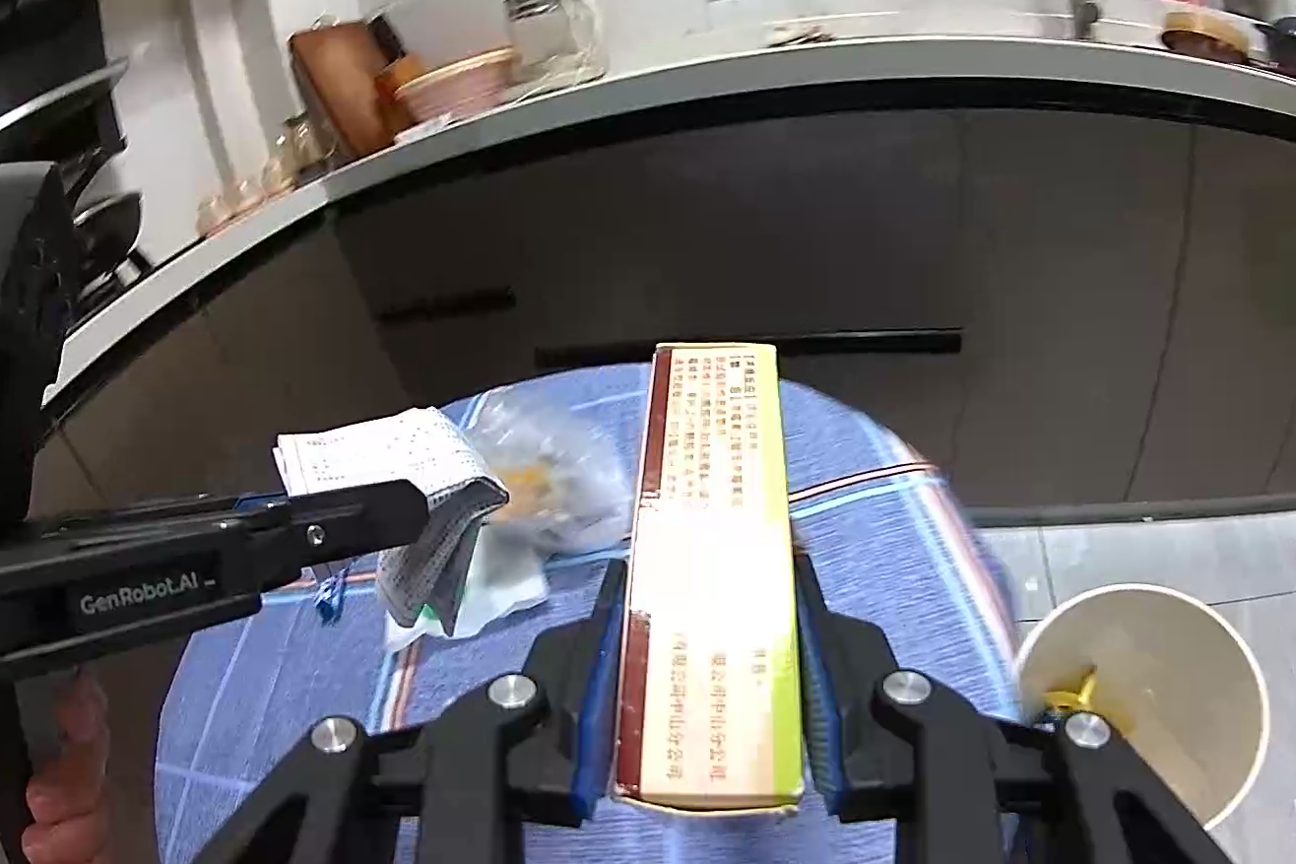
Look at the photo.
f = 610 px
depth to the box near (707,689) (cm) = 9.4
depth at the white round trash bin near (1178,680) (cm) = 32.7
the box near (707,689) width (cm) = 3.0
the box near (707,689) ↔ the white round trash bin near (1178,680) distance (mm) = 449
